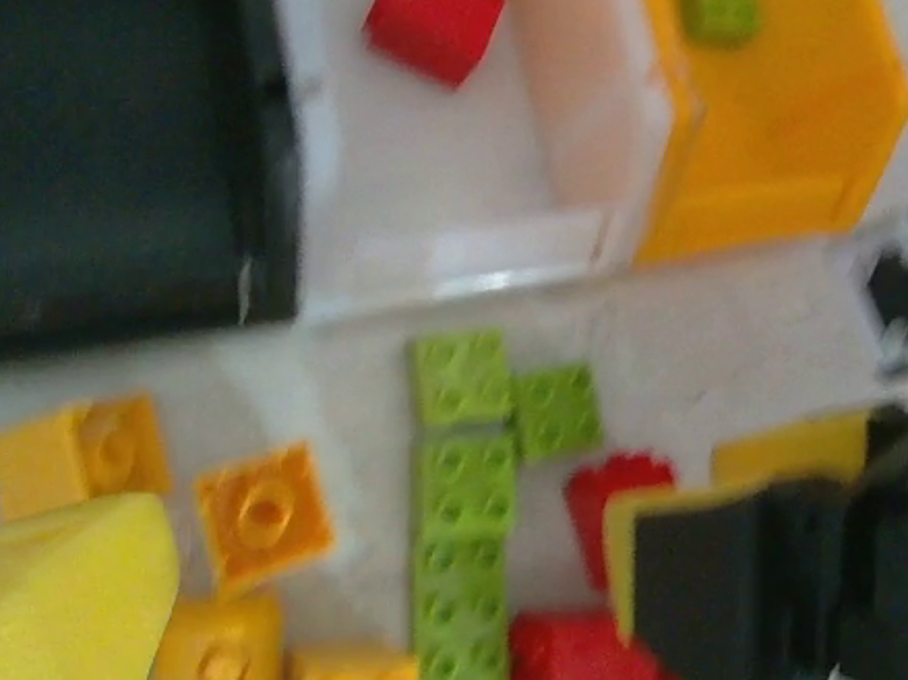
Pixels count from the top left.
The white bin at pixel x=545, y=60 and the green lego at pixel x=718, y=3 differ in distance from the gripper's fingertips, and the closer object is the white bin.
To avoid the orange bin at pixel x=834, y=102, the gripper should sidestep left.
